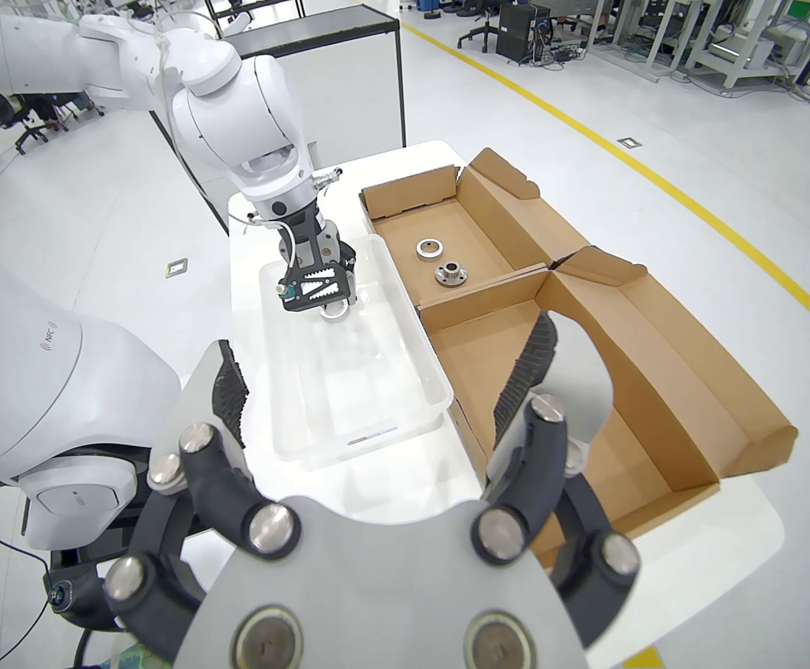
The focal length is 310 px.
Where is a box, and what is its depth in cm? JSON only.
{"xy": [690, 421], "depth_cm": 32.6}
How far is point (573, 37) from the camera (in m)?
3.109
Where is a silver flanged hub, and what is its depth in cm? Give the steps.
Position in the image: (451, 275)
Opposite edges: (436, 279), (465, 269)
Span in the image = √((465 − 436)² + (279 − 269)²) = 31 px
Actual span ≈ 5.5 cm
Distance = focal length × actual span ÷ span in the image = 310 × 5.5 ÷ 31 = 55.0 cm
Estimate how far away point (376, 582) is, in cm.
5.2
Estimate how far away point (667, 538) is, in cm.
30.7
